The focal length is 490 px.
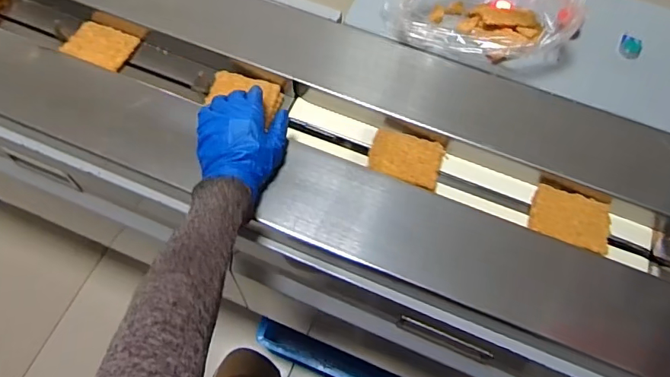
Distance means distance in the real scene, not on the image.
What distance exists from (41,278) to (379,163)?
3.635 ft

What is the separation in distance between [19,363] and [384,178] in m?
1.148

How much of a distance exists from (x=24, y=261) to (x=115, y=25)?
88.1 centimetres

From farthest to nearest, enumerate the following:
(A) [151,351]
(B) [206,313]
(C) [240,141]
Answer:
(C) [240,141] > (B) [206,313] > (A) [151,351]

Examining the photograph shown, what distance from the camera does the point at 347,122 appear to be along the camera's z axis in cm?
76.4

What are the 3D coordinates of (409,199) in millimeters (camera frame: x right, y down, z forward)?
(91, 14, 608)

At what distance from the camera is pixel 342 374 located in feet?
3.728

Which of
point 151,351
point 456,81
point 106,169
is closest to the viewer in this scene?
point 151,351

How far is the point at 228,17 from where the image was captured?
783mm

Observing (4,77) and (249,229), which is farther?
(4,77)

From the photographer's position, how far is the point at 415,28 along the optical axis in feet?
2.346

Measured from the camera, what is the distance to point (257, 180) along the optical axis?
56.3cm

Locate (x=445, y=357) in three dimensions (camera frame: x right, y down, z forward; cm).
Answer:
(15.5, 23.7, 69.3)

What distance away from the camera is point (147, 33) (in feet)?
2.423

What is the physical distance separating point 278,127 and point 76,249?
1.017 m

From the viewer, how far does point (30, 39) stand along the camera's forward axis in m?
0.754

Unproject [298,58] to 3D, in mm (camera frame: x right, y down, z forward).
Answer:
(-58, -208, 789)

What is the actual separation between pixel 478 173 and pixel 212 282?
38.6cm

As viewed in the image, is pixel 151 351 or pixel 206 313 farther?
pixel 206 313

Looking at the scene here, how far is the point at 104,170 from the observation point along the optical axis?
636 millimetres

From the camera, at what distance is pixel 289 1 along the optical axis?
2.548 feet

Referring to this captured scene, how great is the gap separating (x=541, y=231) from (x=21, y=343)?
1274mm

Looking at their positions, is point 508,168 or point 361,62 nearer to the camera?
point 508,168
